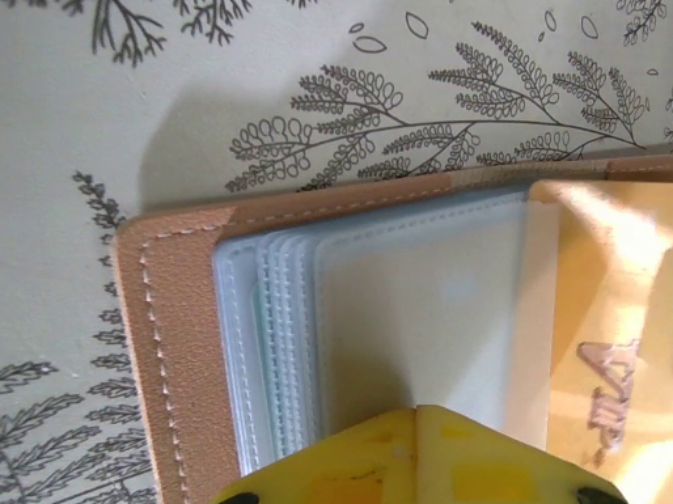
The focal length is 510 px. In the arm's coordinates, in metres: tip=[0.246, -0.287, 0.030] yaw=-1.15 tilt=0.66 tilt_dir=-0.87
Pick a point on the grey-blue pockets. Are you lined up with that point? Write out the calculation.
Grey-blue pockets: pixel (415, 284)
Spot straight below the gripper: (372, 396)
Gap right in the picture ≈ 0.001 m
Gap up in the picture ≈ 0.029 m
Picture right, in the arm's axes = (cos(yaw), sin(yaw)) = (cos(-1.15), sin(-1.15)) = (0.408, -0.913)
Picture up, in the arm's axes = (-sin(yaw), cos(yaw)) = (0.913, 0.408)
Move = gap right × picture right + gap up × picture up = 0.001 × (0.408, -0.913) + 0.029 × (0.913, 0.408) = (0.027, 0.011) m
New position = tip + move = (0.246, -0.287) + (0.027, 0.011) = (0.273, -0.276) m
Distance to move = √(0.027² + 0.011²) = 0.029 m
Lined up (within 0.02 m)? 0.029 ≥ 0.02, so no
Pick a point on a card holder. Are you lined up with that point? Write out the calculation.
Card holder: pixel (181, 324)
Spot straight below the gripper: (372, 396)
Gap right in the picture ≈ -0.034 m
Gap up in the picture ≈ 0.027 m
Picture right, in the arm's axes = (cos(yaw), sin(yaw)) = (cos(-1.15), sin(-1.15)) = (0.408, -0.913)
Picture up, in the arm's axes = (-sin(yaw), cos(yaw)) = (0.913, 0.408)
Move = gap right × picture right + gap up × picture up = -0.034 × (0.408, -0.913) + 0.027 × (0.913, 0.408) = (0.011, 0.042) m
New position = tip + move = (0.246, -0.287) + (0.011, 0.042) = (0.257, -0.245) m
Distance to move = √(0.011² + 0.042²) = 0.043 m
Lined up (within 0.02 m)? 0.043 ≥ 0.02, so no
